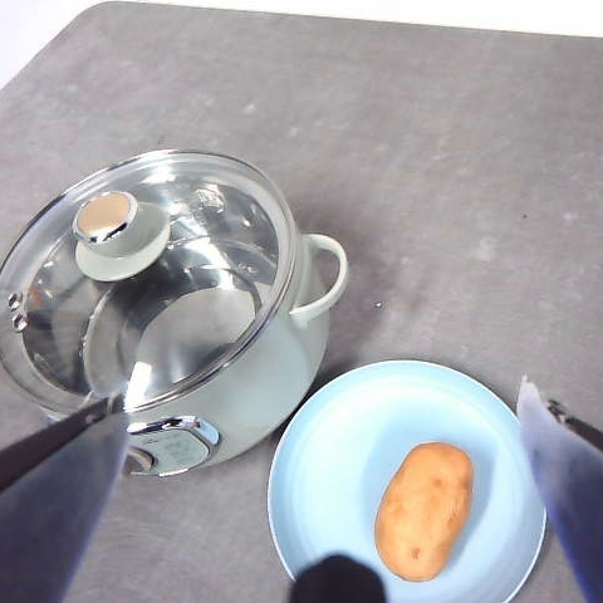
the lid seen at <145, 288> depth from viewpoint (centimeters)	52.7
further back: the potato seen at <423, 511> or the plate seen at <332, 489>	plate
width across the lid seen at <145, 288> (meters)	0.235
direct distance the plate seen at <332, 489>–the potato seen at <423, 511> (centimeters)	37.7
